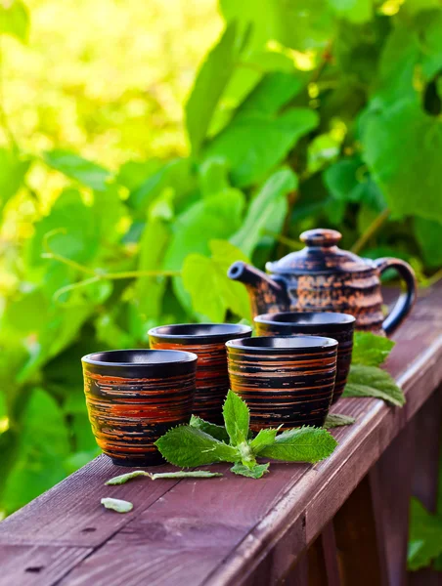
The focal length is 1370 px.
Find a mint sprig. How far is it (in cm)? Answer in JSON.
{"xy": [242, 443], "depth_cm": 77.9}
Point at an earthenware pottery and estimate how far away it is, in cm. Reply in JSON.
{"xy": [328, 283], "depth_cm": 101.7}
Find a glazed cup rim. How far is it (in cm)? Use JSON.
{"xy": [141, 364], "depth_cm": 76.5}
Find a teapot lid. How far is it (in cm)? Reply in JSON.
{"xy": [320, 256], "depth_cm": 102.6}
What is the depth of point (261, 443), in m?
0.78
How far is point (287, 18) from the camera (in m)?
1.53
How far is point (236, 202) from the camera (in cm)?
134.5
